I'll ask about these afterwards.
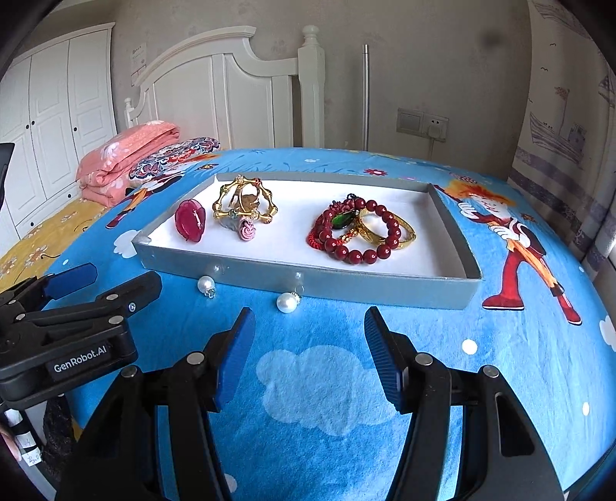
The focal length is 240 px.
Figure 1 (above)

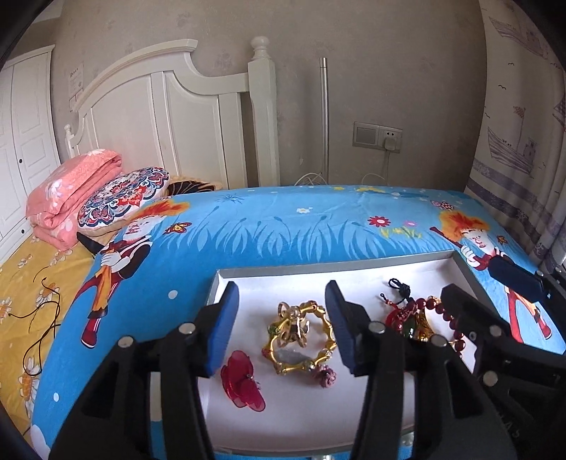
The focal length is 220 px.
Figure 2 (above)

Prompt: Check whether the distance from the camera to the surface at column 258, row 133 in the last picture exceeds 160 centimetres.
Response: no

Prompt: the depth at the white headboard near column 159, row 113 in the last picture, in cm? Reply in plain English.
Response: Looking through the camera, the white headboard near column 159, row 113 in the last picture is about 70.8 centimetres away.

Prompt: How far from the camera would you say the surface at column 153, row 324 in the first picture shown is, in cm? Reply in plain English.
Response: Seen from the camera, the surface at column 153, row 324 in the first picture shown lies at a depth of 14.9 centimetres.

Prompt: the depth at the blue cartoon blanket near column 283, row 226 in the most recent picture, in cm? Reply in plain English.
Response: The range from the camera to the blue cartoon blanket near column 283, row 226 in the most recent picture is 33.3 centimetres.

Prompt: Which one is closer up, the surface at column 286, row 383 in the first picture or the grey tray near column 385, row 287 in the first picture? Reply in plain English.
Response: The surface at column 286, row 383 in the first picture and the grey tray near column 385, row 287 in the first picture differ in depth, and the closer of them is the surface at column 286, row 383 in the first picture.

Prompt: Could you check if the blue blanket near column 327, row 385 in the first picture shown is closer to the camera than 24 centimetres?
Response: yes

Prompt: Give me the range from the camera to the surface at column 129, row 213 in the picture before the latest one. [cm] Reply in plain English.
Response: From where the picture was taken, the surface at column 129, row 213 in the picture before the latest one is about 31.3 centimetres away.

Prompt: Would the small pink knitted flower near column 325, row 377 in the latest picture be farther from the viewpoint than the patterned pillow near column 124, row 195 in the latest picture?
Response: no

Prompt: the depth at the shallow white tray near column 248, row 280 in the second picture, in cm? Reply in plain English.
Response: As far as I can tell, the shallow white tray near column 248, row 280 in the second picture is 22.3 centimetres from the camera.

